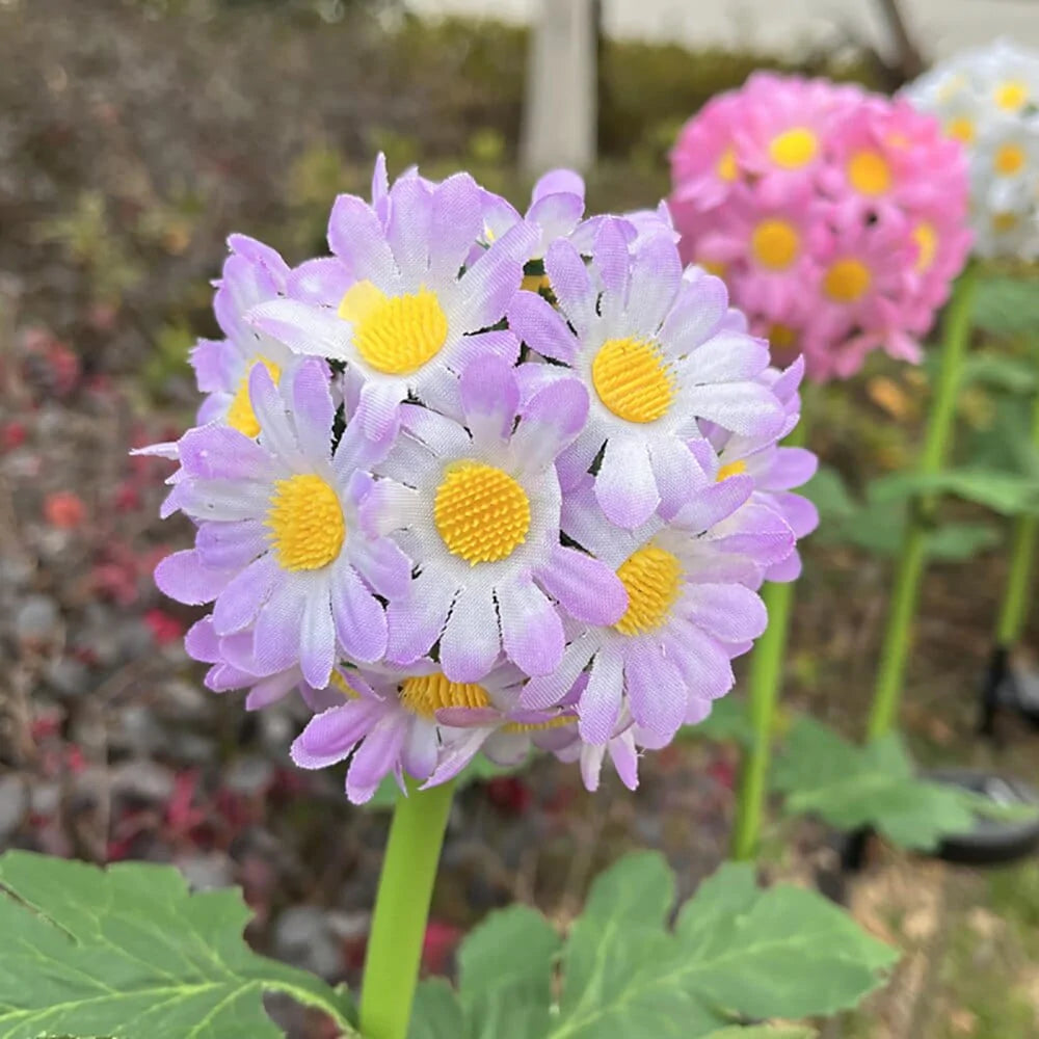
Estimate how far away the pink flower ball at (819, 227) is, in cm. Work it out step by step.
Edges: (819, 80), (819, 381)
Physical size ≈ 10.4 cm
Size in the image = 381 - 80 = 301 px
Focal length ≈ 940 px
Depth = focal length * physical size / size in the image = 940 * 10.4 / 301 = 32.5 cm
